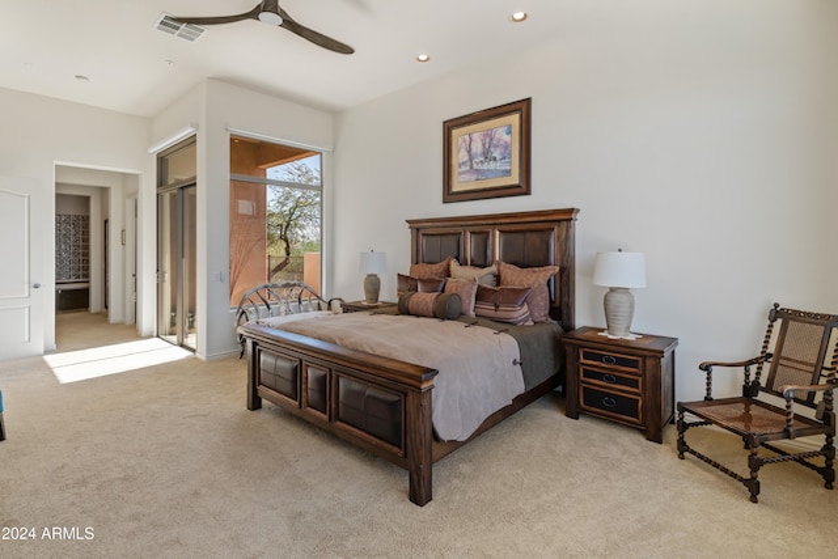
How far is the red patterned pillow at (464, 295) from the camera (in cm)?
373.4
